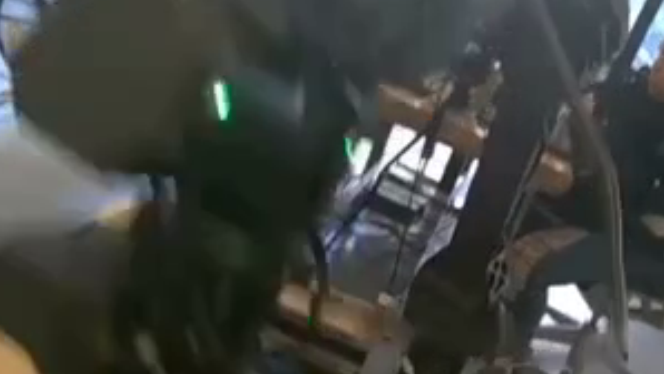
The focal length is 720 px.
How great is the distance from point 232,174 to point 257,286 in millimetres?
51

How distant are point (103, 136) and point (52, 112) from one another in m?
0.019

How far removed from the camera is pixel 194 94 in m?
0.217

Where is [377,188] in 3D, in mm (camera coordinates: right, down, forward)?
(198, 8, 3017)

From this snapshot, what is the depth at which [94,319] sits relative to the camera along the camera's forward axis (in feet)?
0.798

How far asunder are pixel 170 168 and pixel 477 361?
19.03 inches

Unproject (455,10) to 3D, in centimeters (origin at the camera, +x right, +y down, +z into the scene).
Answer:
(5.2, -7.2, 30.0)

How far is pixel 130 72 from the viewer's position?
22.1 centimetres

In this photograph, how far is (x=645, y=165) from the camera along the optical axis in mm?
1851

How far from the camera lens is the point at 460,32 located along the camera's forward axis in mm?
302

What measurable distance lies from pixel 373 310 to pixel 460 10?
552 millimetres

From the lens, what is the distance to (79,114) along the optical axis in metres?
0.223

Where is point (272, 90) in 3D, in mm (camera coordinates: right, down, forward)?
(-18, -30, 242)

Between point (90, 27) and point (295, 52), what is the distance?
64 mm

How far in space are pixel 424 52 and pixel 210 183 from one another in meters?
0.099

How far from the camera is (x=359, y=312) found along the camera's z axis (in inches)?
31.68

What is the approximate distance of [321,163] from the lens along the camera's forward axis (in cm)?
27.4

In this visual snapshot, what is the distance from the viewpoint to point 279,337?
2.330 feet
